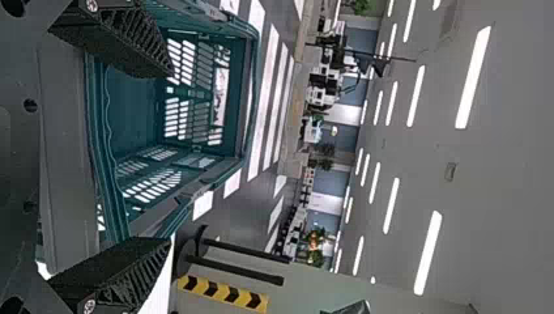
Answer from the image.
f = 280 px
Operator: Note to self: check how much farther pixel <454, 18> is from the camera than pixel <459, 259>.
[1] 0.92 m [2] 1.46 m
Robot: 2
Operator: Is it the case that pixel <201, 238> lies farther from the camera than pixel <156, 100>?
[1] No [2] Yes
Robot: 2
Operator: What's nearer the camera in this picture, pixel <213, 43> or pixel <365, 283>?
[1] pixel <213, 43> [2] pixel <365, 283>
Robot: 1
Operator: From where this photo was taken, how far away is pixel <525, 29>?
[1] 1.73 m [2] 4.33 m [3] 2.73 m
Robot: 3
